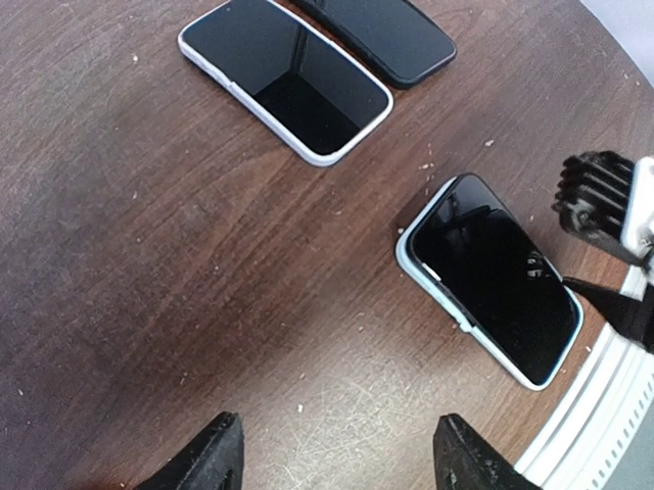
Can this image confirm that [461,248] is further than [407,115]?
No

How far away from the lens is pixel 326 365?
0.624 ft

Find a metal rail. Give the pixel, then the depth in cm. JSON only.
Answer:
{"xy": [603, 408], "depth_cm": 21.6}

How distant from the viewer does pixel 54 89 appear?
0.184 metres

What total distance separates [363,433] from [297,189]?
0.152 metres

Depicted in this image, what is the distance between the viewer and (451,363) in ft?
0.662

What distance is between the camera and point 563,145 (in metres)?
0.246

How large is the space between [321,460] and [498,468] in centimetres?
14.9

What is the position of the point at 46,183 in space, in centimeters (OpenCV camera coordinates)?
(-19.9, -4.9, 17.6)

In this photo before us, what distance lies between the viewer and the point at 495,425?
200 mm

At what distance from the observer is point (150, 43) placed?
0.201m

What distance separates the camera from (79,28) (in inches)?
7.62

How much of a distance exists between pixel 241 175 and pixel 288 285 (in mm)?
72

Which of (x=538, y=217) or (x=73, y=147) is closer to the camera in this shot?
(x=73, y=147)

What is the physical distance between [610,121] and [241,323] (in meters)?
0.399

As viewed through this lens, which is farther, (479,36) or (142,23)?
(479,36)

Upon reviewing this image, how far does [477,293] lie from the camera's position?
0.650 feet

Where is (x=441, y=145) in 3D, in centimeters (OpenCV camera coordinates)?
(7.4, -7.6, 22.3)
